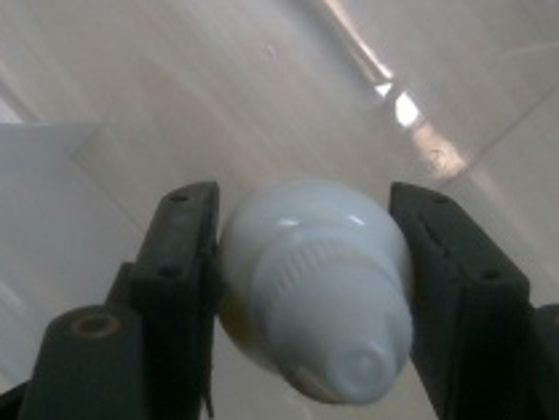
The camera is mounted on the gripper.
Q: What's the camera depth reading for the spot at [36, 86]? Round it.
A: Maybe 0.18 meters.
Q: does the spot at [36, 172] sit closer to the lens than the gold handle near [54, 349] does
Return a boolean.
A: I can't see the gold handle here.
Q: how far between the ribbed cap near [319, 287] and the spot at [402, 78]
Round it.
A: Approximately 0.13 meters.
Q: How much is the distance from the spot at [86, 119] to the spot at [431, 12]? Round it.
A: approx 0.12 meters
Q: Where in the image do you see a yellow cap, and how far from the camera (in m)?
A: I can't spot any yellow cap.
